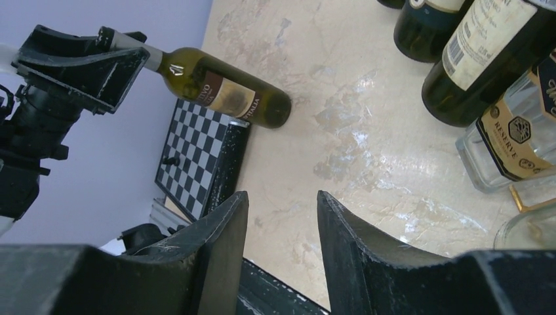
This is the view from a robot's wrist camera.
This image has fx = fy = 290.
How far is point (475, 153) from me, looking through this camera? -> It's roughly 252 mm from the lens.
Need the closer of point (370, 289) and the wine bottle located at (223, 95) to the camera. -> It looks like point (370, 289) is nearer.
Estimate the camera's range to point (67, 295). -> Looks like 32 mm.
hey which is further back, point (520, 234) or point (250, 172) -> That would be point (250, 172).
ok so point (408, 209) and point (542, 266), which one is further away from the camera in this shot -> That would be point (408, 209).
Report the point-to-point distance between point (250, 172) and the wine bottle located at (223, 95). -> roughly 188 mm
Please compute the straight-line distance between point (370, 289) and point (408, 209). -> Around 299 mm, point to point.
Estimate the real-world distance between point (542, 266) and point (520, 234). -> Roughly 246 mm.
